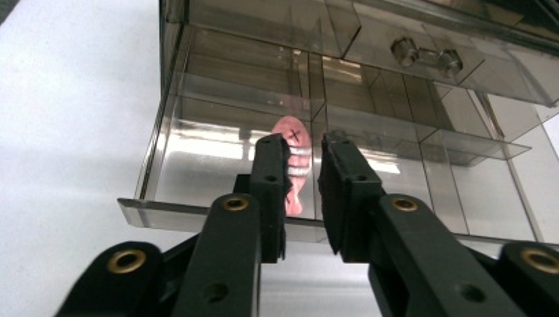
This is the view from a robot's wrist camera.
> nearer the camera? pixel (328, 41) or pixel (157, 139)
pixel (157, 139)
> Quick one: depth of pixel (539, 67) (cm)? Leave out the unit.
15.4
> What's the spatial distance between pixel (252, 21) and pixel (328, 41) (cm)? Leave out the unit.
3.6
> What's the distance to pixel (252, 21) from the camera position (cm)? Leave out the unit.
12.5
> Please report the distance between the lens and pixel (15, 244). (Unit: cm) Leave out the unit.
12.7
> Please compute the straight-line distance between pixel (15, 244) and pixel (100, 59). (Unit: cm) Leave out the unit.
11.9
